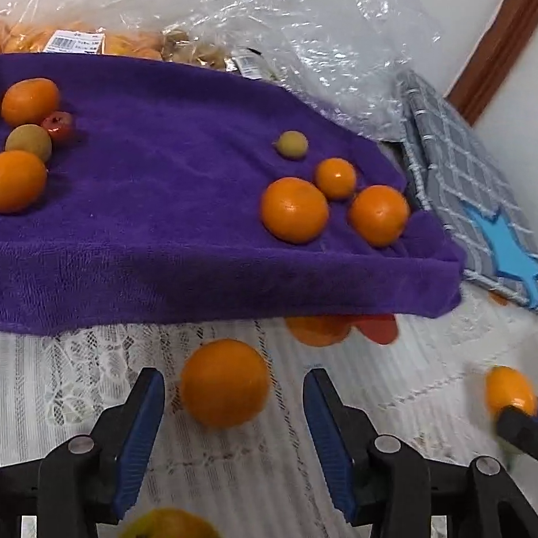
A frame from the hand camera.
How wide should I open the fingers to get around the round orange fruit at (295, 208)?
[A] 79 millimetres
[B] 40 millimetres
B

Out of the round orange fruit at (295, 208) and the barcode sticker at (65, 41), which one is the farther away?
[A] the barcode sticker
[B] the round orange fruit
A

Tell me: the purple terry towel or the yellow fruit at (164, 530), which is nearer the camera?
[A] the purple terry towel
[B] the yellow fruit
B

